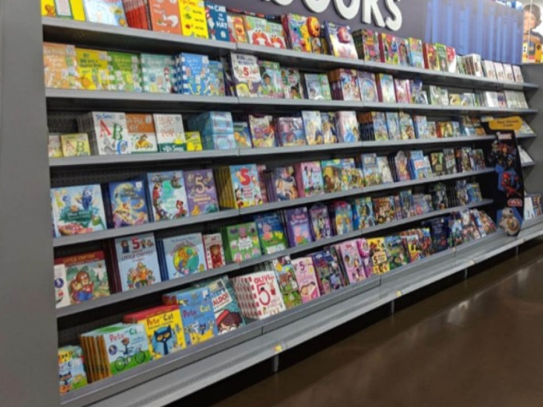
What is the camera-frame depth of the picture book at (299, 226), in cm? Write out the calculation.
Edges: (294, 208), (301, 245)
True size parallel to the image plane ≈ 27.1 cm
Size in the image = √((301 - 294)² + (245 - 208)²) = 38 px
Focal length ≈ 540 px
Depth = focal length · true size / size in the image = 540 · 27.1 / 38 = 385.1 cm
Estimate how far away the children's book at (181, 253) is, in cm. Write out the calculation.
Edges: (162, 259), (204, 252)
True size parallel to the image plane ≈ 25.2 cm
Size in the image = √((204 - 162)² + (259 - 252)²) = 43 px
Depth = focal length · true size / size in the image = 540 · 25.2 / 43 = 316.5 cm
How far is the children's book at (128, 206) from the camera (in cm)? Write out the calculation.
Edges: (125, 181), (131, 226)
True size parallel to the image plane ≈ 24.2 cm
Size in the image = √((131 - 125)² + (226 - 181)²) = 45 px
Depth = focal length · true size / size in the image = 540 · 24.2 / 45 = 290.4 cm
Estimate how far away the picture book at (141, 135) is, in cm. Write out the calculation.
Edges: (141, 113), (141, 151)
True size parallel to the image plane ≈ 20.7 cm
Size in the image = 151 - 113 = 38 px
Depth = focal length · true size / size in the image = 540 · 20.7 / 38 = 294.2 cm
